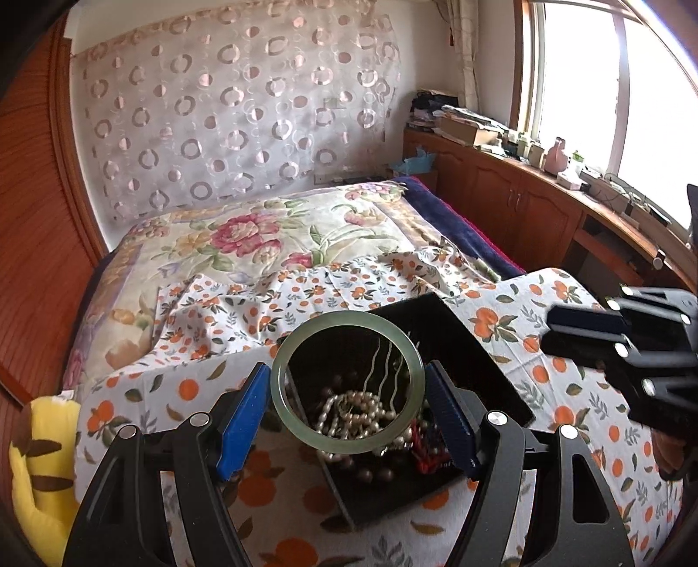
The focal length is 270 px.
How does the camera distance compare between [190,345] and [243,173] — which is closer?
[190,345]

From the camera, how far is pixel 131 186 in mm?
1311

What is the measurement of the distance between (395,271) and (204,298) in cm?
53.7

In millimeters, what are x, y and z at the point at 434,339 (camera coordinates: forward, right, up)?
(207, 69, -35)

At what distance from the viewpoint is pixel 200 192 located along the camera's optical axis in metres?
1.596

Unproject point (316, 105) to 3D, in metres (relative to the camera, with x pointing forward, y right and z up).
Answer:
(1.510, -0.219, 1.325)

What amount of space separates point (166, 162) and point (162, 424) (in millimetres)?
1901

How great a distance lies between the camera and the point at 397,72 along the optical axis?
1.471 m

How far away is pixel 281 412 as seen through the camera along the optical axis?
108mm

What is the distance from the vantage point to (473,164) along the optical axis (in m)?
1.363

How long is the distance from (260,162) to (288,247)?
3.905ft

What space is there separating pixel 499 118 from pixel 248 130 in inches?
69.29

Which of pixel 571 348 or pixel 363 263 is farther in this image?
pixel 363 263

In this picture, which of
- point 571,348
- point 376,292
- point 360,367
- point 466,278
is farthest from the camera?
point 466,278

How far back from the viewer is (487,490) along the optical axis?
1.70 inches

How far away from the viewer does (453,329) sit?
0.190 m

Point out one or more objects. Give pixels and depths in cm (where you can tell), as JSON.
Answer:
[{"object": "pale green jade bangle", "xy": [347, 382]}, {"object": "black jewelry box", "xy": [475, 345], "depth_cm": 17.2}, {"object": "yellow plush toy", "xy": [35, 471]}, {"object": "pearl strand", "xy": [357, 412]}, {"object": "orange-print cloth", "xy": [183, 393], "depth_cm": 19.3}]

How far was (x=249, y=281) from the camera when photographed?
737 millimetres
